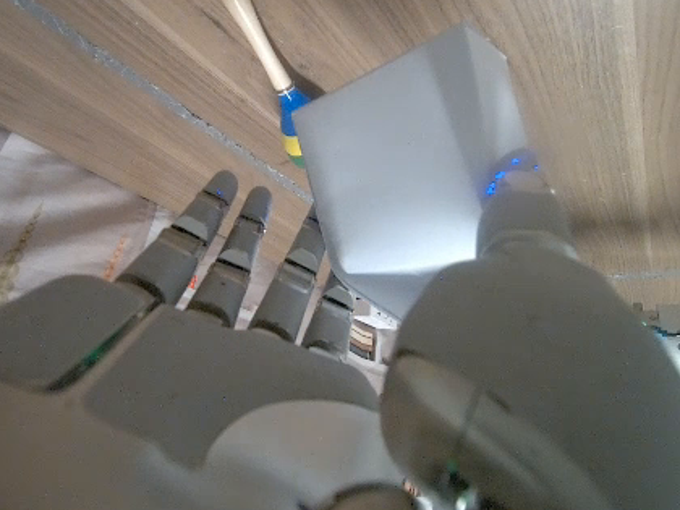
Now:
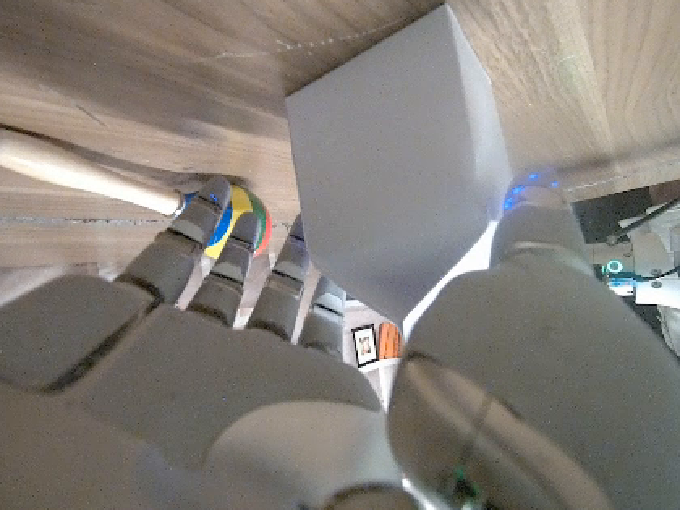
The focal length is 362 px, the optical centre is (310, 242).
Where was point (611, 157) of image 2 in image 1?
[643, 222]
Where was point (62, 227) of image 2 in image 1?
[170, 119]
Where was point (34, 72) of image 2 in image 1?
out of view
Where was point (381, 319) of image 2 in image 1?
hidden
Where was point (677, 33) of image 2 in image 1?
out of view
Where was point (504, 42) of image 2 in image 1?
out of view
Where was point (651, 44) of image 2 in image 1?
out of view
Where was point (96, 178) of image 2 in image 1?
[253, 20]
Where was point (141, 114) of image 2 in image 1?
out of view
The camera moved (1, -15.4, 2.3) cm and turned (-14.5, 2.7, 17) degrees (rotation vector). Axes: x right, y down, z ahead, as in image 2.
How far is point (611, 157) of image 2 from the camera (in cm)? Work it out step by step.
Match in image 1: (643, 222)
Lens distortion: small, but non-square pixels can throw off triangulation
Estimated depth: about 39.4 cm
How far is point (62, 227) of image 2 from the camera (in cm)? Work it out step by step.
Match in image 1: (170, 119)
Lens distortion: small, but non-square pixels can throw off triangulation
Estimated depth: about 33.4 cm
